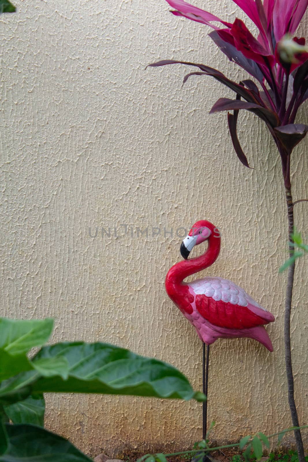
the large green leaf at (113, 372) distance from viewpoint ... 38.0 in
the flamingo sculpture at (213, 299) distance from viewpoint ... 66.0 in
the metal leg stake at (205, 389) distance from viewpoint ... 69.1 in
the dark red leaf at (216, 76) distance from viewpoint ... 61.6 in
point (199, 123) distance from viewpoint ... 72.6 in
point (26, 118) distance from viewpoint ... 73.8 in
